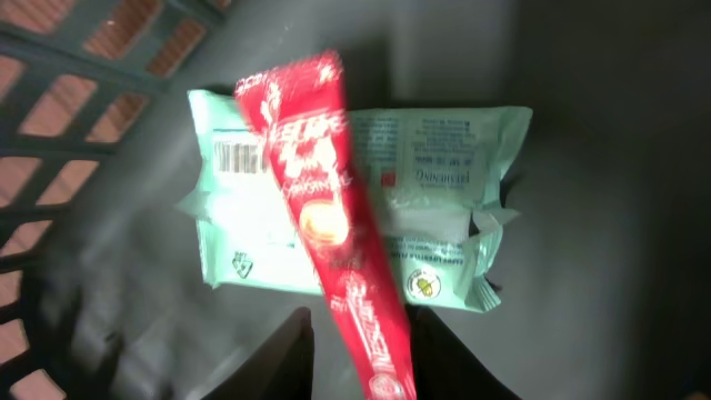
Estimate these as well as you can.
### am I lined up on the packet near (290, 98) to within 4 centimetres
no

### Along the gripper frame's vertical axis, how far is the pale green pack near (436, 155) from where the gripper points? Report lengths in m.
Shift 0.03 metres up.

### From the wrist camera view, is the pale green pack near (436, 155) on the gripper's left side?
no

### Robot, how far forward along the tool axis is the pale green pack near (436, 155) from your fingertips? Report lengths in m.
Looks like 0.06 metres.

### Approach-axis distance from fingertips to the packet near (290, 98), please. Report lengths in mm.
44 millimetres.

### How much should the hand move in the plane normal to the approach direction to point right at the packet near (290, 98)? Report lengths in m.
Move the gripper 0.02 metres left and 0.05 metres up.

